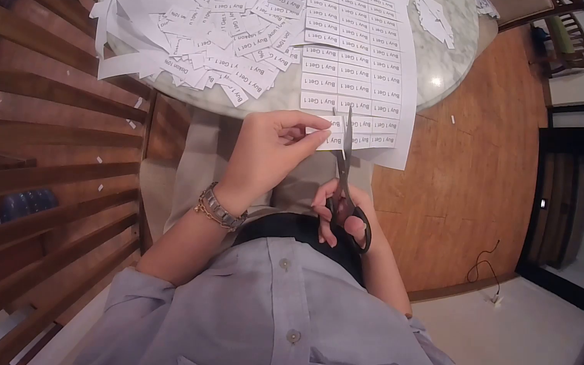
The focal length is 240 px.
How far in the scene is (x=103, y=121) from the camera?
962 millimetres

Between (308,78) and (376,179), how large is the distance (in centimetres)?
82.6

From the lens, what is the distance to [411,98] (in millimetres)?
245

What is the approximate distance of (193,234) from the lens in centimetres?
21.3

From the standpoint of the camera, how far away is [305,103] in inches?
9.36

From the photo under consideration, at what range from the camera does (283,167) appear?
203 mm

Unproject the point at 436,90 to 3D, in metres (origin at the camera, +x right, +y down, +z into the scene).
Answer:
(0.193, -0.120, 0.255)

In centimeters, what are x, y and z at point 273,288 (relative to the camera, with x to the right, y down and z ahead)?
(-1.7, 10.1, 21.1)

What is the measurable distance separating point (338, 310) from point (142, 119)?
98.9 centimetres

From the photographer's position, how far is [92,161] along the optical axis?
0.944 metres

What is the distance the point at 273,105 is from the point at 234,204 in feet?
0.361

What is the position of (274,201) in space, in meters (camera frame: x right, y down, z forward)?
(-0.031, 0.034, 0.414)

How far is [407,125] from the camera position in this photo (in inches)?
10.11

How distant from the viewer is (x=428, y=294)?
1160 mm

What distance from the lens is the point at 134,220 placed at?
847mm
